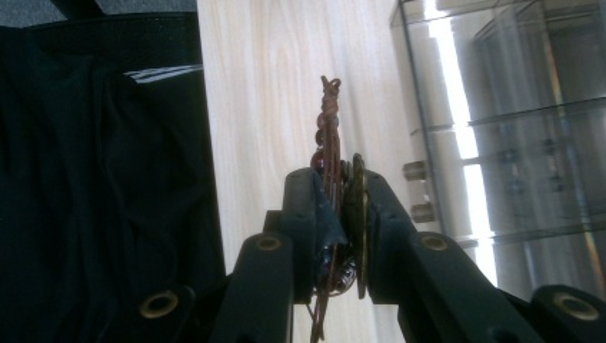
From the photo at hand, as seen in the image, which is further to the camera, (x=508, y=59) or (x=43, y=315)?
(x=43, y=315)

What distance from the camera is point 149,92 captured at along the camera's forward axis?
35.2 centimetres

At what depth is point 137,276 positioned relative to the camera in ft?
1.100

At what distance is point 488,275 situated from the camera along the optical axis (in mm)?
257

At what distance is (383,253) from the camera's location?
0.079 m

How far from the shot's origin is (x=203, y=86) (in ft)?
1.180

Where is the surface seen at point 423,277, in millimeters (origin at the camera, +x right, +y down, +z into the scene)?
(25, 21, 63)

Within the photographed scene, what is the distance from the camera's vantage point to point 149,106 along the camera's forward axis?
336 mm

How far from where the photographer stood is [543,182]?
25.7 cm

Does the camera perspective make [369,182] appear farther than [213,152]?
No

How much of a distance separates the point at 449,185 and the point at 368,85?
0.351 feet

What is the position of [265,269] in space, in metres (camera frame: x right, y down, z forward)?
(-0.008, 0.020, 0.064)

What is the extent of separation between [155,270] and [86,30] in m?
0.325

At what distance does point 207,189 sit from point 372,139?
7.37 inches

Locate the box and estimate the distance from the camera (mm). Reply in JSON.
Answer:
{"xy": [516, 143], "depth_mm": 257}

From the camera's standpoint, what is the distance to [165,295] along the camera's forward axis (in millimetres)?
60

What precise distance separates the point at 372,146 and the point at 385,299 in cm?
18.5

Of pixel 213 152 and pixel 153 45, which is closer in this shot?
pixel 213 152
